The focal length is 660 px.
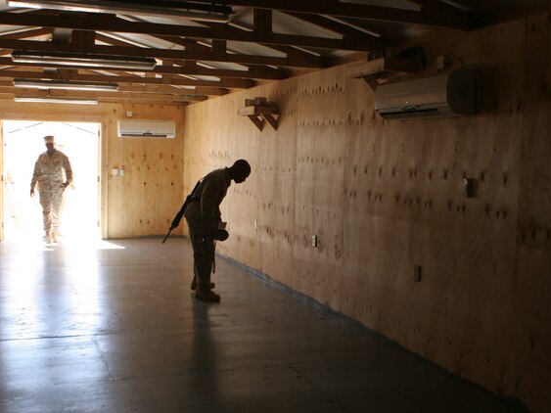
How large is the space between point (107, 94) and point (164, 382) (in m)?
6.27

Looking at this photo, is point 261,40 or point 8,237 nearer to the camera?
point 261,40

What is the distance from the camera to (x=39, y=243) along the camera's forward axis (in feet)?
34.0

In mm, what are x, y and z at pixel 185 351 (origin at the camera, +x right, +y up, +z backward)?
(-662, -1069, -4850)

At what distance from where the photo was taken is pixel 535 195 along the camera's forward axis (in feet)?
11.9

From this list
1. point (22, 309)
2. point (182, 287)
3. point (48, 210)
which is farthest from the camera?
point (48, 210)

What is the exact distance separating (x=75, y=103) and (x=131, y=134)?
3.46 ft

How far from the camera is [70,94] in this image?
9657 millimetres

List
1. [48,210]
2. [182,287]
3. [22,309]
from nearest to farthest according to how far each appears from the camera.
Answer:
[22,309] < [182,287] < [48,210]

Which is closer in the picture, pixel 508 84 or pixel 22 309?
pixel 508 84

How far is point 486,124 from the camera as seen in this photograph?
13.2 feet

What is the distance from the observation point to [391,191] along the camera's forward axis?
5.02 m

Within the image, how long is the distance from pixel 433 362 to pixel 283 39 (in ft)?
8.48

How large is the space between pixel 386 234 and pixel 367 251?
1.09 feet

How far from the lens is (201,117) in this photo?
10.3m

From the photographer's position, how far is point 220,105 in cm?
931

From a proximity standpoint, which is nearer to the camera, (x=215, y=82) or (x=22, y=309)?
(x=22, y=309)

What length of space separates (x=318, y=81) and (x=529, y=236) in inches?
122

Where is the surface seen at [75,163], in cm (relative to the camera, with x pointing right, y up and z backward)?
(-461, 98, -1522)

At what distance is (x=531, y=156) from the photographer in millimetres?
3664

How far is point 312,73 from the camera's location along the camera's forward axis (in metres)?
6.41

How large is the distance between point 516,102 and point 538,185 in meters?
0.52

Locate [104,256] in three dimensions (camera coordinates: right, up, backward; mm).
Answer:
(-2370, -697, -9124)
